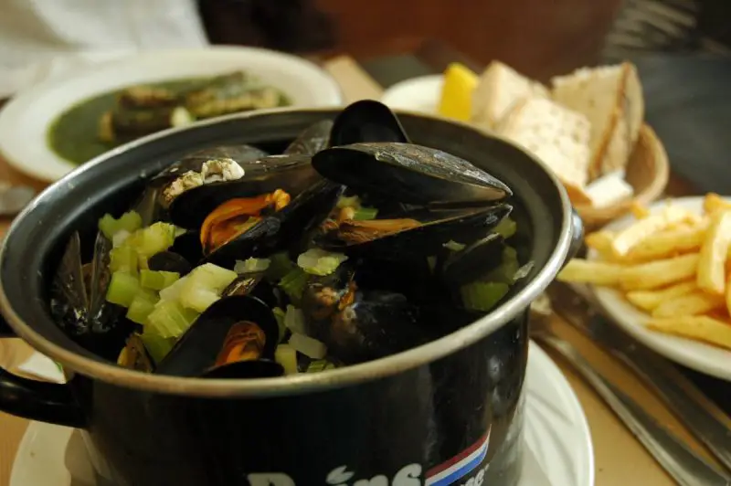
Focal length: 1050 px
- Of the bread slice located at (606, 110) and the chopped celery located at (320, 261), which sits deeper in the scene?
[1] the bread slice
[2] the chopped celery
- 1
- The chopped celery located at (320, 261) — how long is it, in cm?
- 1.8 cm
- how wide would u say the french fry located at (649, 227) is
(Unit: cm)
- 0.8 cm
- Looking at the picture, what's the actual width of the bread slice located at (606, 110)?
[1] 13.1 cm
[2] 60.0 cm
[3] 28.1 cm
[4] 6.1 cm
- 4
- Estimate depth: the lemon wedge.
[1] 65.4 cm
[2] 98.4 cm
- 1
